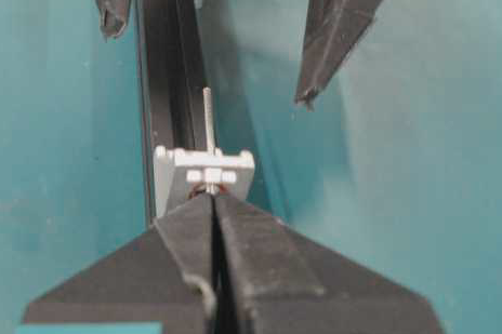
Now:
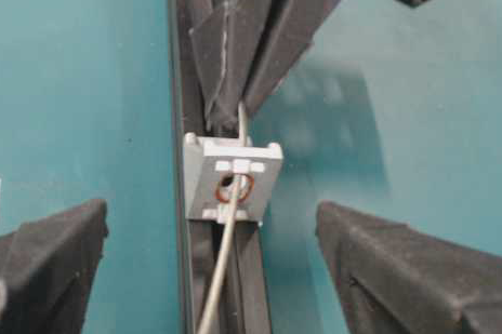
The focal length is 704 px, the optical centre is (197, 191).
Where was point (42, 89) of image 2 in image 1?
[7, 106]
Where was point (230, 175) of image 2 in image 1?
[202, 186]
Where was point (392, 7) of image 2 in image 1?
hidden
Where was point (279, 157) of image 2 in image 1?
[251, 166]
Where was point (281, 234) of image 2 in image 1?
hidden
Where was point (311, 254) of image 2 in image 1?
hidden
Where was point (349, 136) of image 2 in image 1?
[319, 150]
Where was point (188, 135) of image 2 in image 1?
[158, 149]
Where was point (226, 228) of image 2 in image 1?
hidden
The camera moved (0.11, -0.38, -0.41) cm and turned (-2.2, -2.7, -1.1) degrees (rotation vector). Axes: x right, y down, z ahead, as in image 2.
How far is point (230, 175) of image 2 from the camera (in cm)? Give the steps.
Match in image 1: (202, 186)
Lens distortion: small
Corrected for the turn = (202, 186) rotated by (2.2, 2.7, 1.1) degrees = (236, 159)
Disparity in y = 159 - 175 = -16 px
Pixels from centre = 159 - 191 = -32 px
Depth = (focal length * move down - pixels from centre * move ahead) / disparity = (704 * (-0.38) - (-32) * (-0.41)) / (-16) = (-267.52 - 13.12) / (-16) = -280.64 / (-16) = 17.5 cm
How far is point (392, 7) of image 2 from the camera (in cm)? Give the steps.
Match in image 1: hidden, so can't triangulate
Estimated depth: about 32.1 cm
